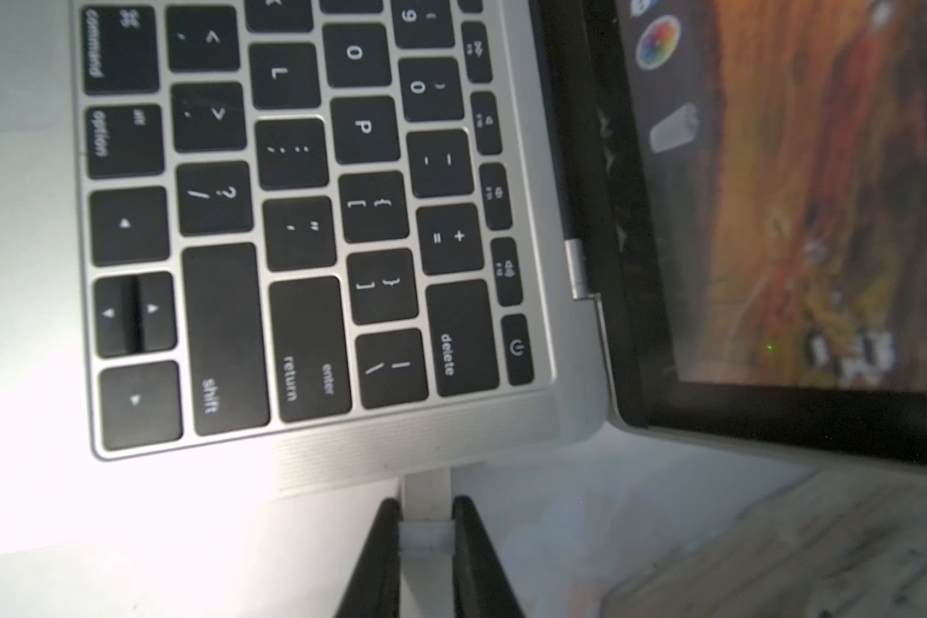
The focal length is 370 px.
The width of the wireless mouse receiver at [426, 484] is 1.3 cm.
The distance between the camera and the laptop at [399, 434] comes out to 8.8 cm.
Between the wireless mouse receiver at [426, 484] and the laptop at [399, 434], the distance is 1.5 cm.
